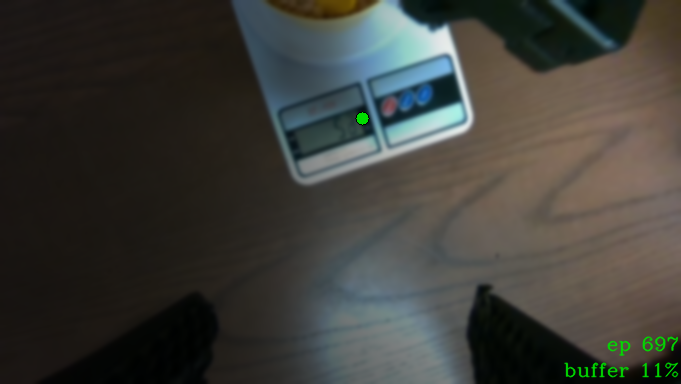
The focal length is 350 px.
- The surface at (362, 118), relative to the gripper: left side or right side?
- Right.
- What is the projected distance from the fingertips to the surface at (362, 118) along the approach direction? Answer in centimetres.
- 19.7 centimetres.
